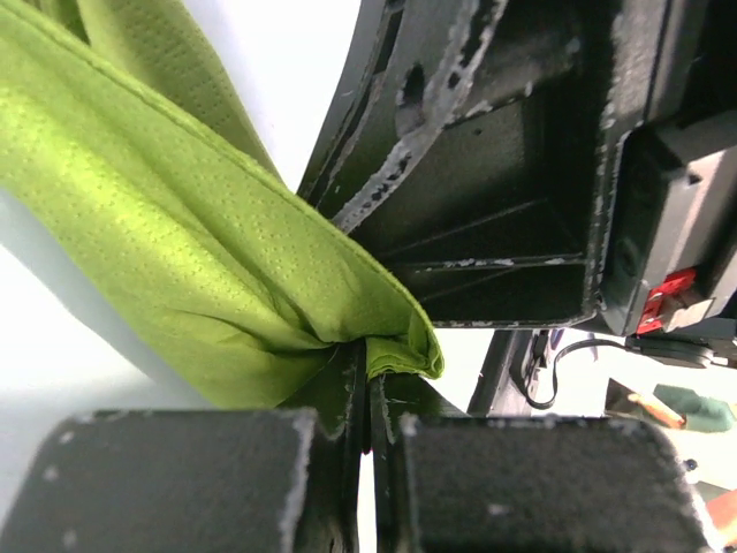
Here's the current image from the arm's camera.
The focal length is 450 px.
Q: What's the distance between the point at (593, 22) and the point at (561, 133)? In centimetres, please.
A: 2.0 cm
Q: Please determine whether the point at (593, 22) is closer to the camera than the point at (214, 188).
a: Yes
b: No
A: a: Yes
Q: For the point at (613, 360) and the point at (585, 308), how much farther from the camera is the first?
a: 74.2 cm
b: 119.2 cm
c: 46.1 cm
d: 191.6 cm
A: a: 74.2 cm
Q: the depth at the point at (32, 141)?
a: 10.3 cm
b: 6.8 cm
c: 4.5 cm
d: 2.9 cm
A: b: 6.8 cm
